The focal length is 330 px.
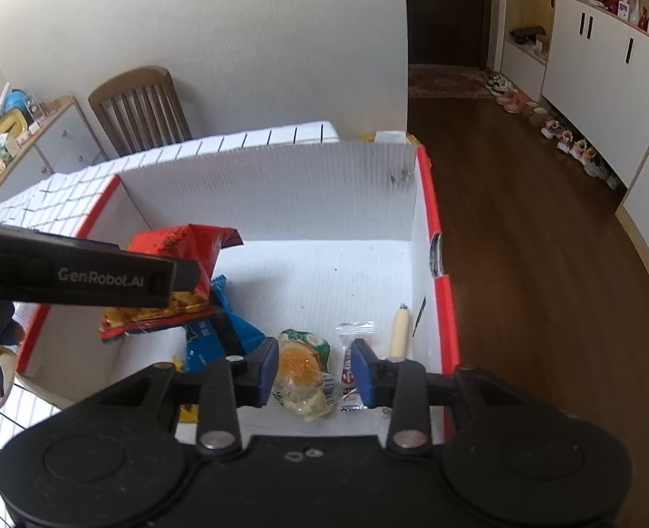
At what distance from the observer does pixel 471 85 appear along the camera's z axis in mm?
1876

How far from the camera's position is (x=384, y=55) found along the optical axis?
0.85 meters

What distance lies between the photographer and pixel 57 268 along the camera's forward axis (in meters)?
0.07

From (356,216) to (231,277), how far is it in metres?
0.12

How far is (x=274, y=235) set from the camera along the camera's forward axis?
0.937 ft

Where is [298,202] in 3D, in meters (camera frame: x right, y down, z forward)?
(-0.021, -0.048, 0.253)

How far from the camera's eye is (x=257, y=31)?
776mm

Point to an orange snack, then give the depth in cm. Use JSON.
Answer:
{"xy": [300, 374], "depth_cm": 18.7}

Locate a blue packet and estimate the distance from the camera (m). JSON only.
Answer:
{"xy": [217, 335], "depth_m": 0.209}

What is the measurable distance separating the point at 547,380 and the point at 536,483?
103.1 cm

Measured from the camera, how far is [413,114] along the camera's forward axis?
67.01 inches

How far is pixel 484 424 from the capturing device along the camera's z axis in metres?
0.06

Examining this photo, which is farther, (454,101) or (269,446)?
(454,101)

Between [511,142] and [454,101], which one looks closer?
[511,142]

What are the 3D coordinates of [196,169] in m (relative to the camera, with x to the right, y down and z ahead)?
(-0.099, -0.074, 0.233)

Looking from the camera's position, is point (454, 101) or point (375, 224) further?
point (454, 101)

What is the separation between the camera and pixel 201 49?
798 mm

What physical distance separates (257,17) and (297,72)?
22.7cm

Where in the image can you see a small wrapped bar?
(349,366)

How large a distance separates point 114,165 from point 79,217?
4.56 inches
